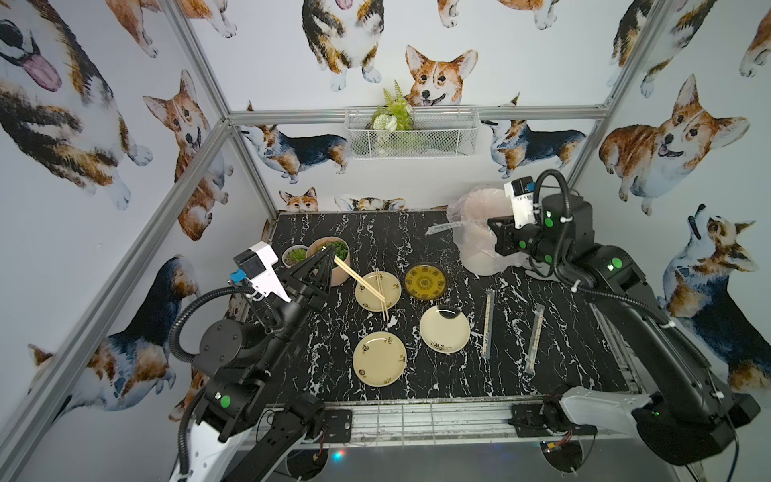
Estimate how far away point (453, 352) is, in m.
0.868
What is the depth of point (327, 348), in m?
0.884
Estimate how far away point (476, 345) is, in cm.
88.6
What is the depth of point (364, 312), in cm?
96.0
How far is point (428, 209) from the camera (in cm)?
127.5
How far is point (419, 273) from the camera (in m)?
1.048
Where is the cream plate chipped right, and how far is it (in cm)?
(453, 333), 89.7 cm
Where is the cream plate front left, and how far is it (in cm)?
(378, 356), 85.7 cm
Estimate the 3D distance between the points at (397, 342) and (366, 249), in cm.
37.5
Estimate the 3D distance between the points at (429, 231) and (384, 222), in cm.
61.6
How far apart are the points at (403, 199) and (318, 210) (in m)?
0.369
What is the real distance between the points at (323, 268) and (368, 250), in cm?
60.6
